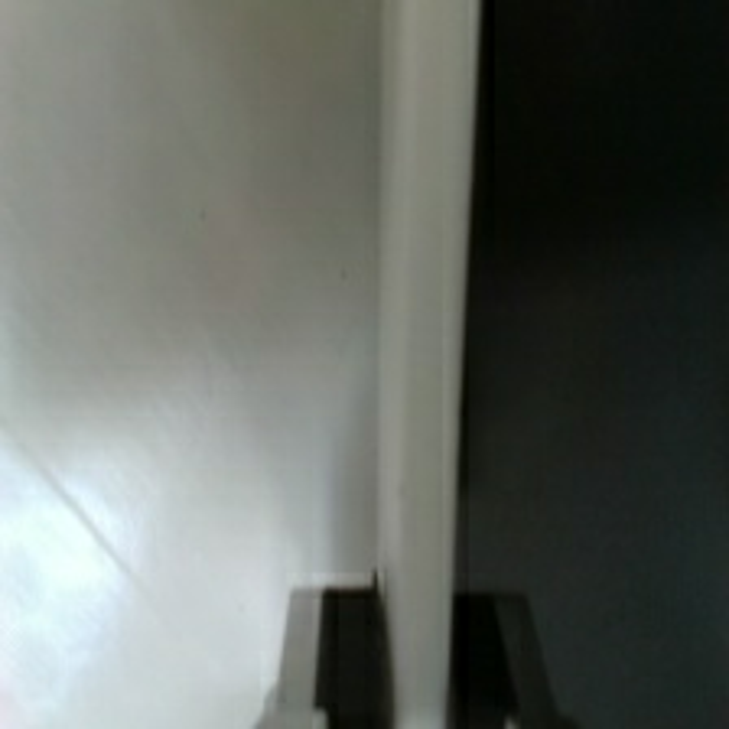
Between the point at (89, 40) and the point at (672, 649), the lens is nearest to the point at (89, 40).
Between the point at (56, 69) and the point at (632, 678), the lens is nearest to the point at (56, 69).
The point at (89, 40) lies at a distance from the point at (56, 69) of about 6 millimeters.
